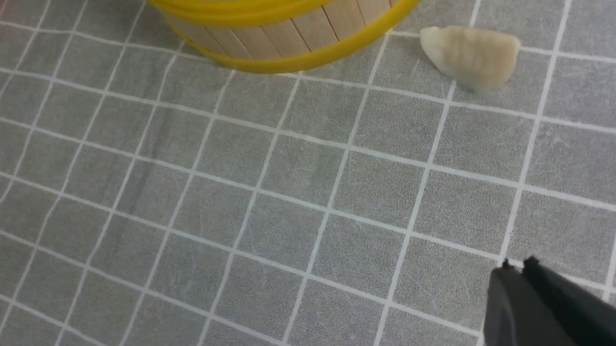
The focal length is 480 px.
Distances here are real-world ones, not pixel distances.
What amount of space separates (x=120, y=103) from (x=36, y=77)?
0.307 ft

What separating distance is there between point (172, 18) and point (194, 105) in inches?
2.46

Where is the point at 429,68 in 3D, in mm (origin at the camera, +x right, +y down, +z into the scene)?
(74, -64, 292)

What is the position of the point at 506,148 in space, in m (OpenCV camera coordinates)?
(0.109, -0.013, 0.263)

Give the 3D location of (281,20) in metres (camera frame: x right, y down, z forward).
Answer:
(-0.015, -0.085, 0.273)

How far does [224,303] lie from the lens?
286 mm

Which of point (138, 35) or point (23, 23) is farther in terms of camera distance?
point (23, 23)

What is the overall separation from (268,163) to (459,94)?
0.402 feet

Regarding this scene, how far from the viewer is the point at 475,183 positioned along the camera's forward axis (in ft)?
0.860

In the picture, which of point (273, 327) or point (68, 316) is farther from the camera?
point (68, 316)

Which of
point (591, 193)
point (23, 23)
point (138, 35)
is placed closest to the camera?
point (591, 193)

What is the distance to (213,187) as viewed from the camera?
0.313 metres

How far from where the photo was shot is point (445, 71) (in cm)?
28.5

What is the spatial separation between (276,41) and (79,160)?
17.5 centimetres

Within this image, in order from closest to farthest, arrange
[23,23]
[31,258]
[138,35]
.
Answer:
1. [31,258]
2. [138,35]
3. [23,23]

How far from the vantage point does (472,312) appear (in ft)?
0.792

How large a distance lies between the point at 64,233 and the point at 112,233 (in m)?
0.040

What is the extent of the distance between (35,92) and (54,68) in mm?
24

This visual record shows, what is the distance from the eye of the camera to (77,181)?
0.351 metres

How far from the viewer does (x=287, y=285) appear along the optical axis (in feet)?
0.909

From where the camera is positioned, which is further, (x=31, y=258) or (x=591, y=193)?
(x=31, y=258)

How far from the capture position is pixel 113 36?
1.260 ft

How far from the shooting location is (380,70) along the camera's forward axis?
30.2cm
